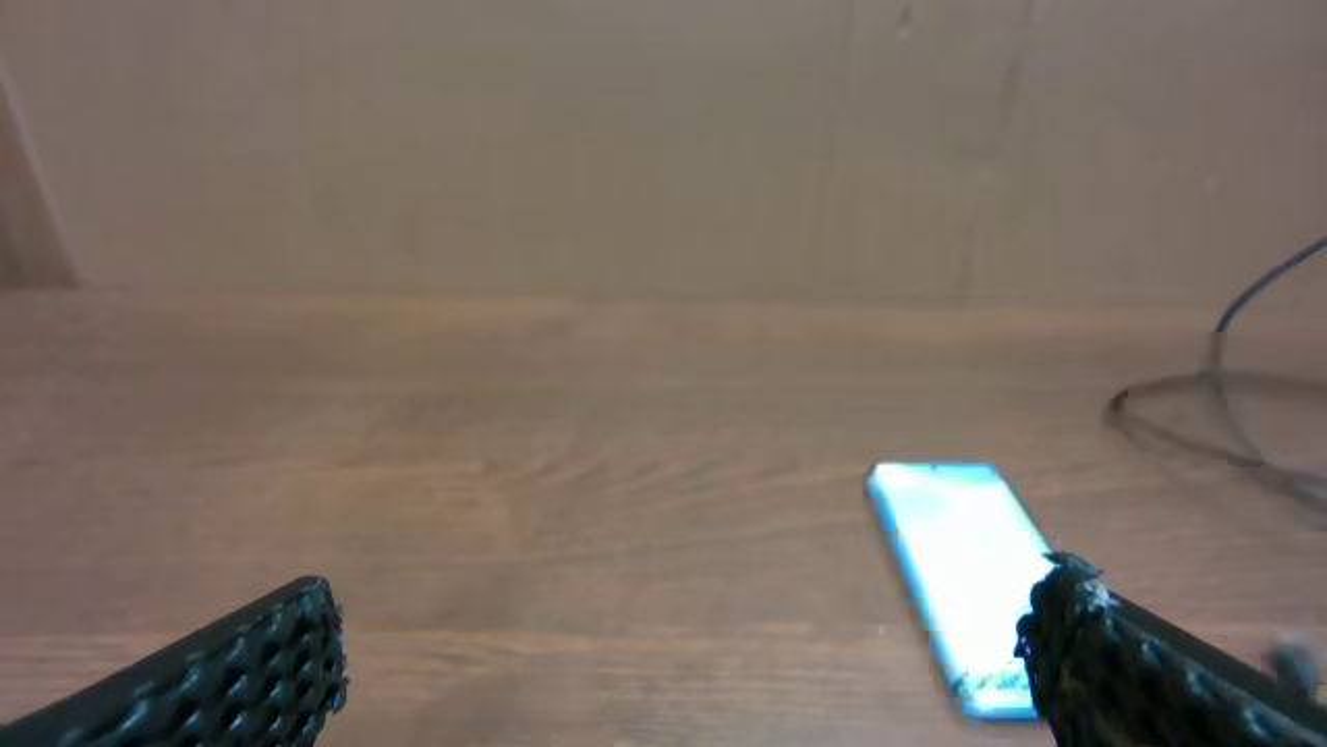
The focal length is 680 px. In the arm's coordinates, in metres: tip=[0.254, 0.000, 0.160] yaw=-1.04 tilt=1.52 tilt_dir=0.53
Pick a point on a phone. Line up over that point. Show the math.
Phone: pixel (965, 538)
Where the gripper would land: below the image
Gap right in the image ~ 0.163 m
Gap up in the image ~ 0.195 m
Image right, in the arm's axes = (cos(yaw), sin(yaw)) = (cos(-1.04), sin(-1.04)) = (0.506, -0.862)
Image up, in the arm's axes = (-sin(yaw), cos(yaw)) = (0.862, 0.506)
Move = gap right * image right + gap up * image up = 0.163 * (0.506, -0.862) + 0.195 * (0.862, 0.506) = (0.251, -0.042) m
New position = tip + move = (0.254, 0.000) + (0.251, -0.042) = (0.505, -0.042) m
Length of the move = sqrt(0.251**2 + (-0.042)**2) = 0.254 m
Lined up before moving (within 0.02 m)? 0.254 >= 0.02, so no
